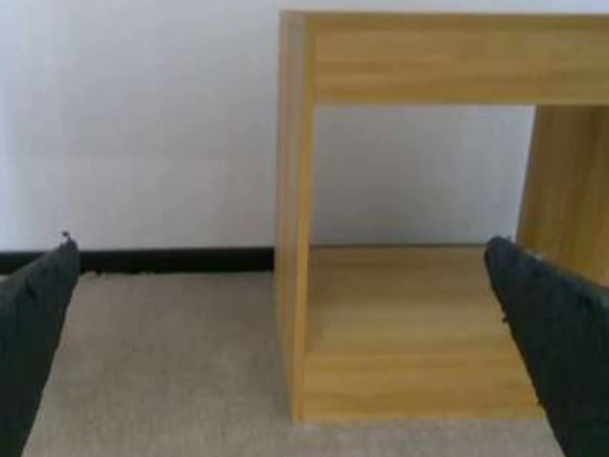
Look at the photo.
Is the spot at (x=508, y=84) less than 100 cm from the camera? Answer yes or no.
Yes.
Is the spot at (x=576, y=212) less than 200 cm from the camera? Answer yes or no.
Yes.
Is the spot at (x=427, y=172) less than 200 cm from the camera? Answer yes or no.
Yes.
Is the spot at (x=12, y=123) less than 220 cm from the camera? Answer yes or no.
Yes.
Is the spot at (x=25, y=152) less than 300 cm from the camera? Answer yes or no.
Yes.
